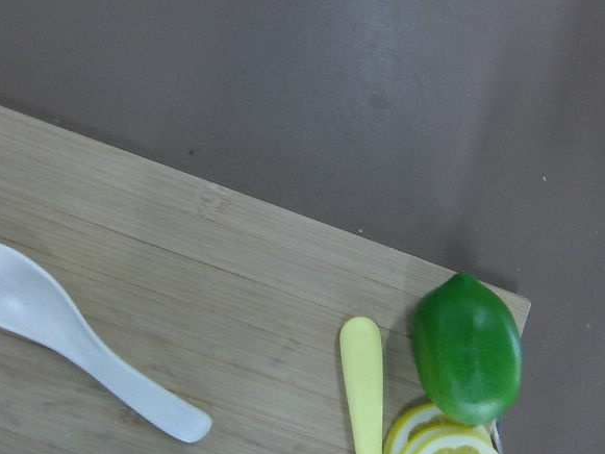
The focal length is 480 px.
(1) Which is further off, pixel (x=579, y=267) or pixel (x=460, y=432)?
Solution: pixel (x=579, y=267)
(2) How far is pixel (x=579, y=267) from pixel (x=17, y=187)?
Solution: about 321 millimetres
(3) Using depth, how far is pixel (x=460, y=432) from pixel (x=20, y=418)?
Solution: about 225 millimetres
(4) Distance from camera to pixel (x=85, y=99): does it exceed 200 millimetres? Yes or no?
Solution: yes
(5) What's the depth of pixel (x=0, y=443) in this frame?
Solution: about 241 millimetres
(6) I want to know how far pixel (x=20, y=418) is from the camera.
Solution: about 242 millimetres
